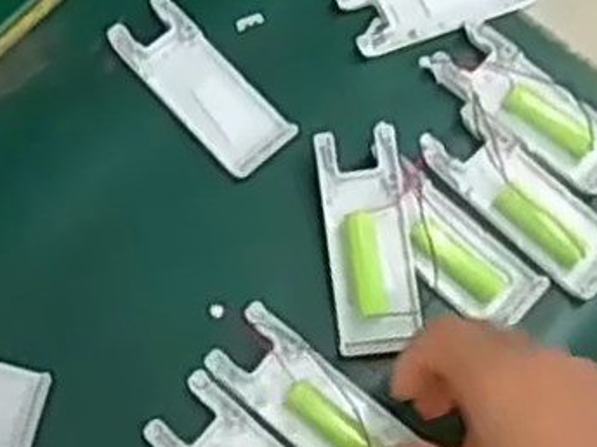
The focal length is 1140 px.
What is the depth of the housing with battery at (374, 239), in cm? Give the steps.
Edges: (330, 132), (359, 357)
True size ≈ 10.9 cm
Apparent size = √((359 - 330)² + (357 - 132)²) = 227 px
Depth = focal length · true size / apparent size = 1140 · 10.9 / 227 = 54.7 cm
